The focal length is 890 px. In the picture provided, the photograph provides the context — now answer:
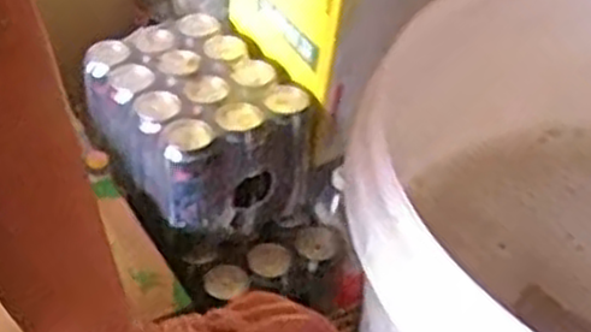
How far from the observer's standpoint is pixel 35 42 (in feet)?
1.219

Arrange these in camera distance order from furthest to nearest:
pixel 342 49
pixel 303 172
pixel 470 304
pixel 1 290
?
pixel 303 172, pixel 342 49, pixel 1 290, pixel 470 304

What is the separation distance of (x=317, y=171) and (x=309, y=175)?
0.011 metres

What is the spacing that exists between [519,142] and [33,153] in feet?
0.681

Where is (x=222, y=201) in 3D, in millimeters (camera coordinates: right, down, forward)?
(-87, 42, 1047)

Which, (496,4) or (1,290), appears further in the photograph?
(1,290)

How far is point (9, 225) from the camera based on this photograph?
388 millimetres

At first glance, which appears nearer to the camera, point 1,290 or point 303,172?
point 1,290

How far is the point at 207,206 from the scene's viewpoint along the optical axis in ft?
3.388

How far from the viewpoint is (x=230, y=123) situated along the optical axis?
1041mm

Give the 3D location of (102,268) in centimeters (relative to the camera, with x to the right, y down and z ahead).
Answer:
(-8.7, 4.7, 39.7)

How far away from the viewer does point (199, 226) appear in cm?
105.2

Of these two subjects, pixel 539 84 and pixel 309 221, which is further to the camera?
pixel 309 221

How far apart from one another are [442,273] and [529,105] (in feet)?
0.545

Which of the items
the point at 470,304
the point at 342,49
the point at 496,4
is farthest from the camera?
the point at 342,49

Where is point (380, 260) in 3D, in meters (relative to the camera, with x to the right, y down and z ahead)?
(0.024, 0.027, 0.254)

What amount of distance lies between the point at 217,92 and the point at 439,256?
2.859 ft

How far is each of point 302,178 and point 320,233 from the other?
0.257 feet

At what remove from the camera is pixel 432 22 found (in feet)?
1.096

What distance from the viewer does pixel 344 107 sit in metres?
1.066

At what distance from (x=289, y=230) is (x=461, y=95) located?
31.12 inches

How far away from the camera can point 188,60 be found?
44.76 inches

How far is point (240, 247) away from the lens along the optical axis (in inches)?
44.28
